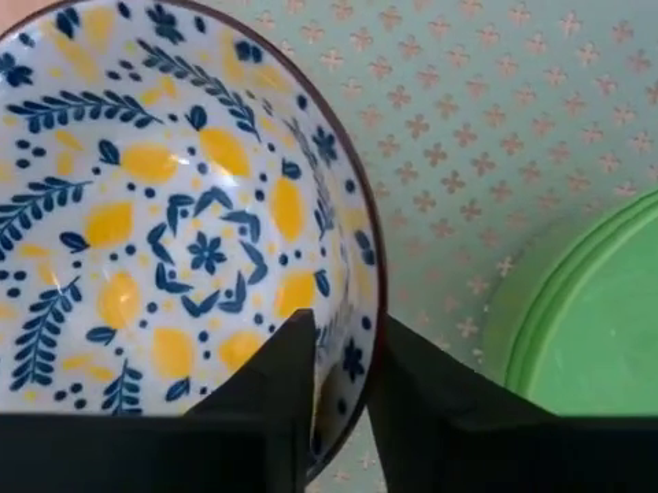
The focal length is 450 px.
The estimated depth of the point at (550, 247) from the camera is 0.150 m.
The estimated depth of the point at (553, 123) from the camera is 0.149 m.
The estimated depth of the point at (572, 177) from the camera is 0.151 m.
